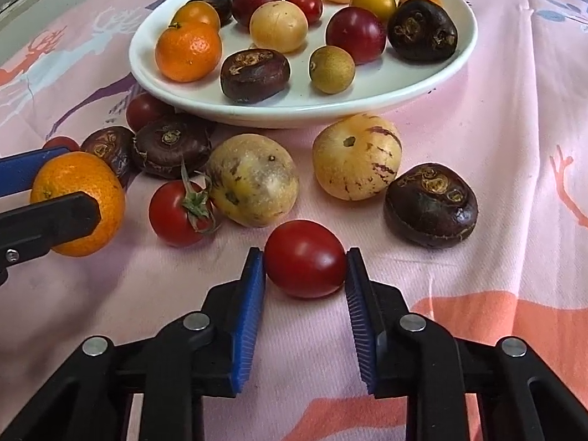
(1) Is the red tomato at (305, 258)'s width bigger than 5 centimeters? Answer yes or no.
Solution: No.
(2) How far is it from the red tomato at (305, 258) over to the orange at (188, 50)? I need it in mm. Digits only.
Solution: 150
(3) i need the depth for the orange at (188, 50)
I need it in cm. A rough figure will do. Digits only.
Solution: 19
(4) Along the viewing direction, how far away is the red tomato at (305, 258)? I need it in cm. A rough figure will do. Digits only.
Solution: 11
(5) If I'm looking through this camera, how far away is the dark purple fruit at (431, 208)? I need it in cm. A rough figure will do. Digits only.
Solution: 13
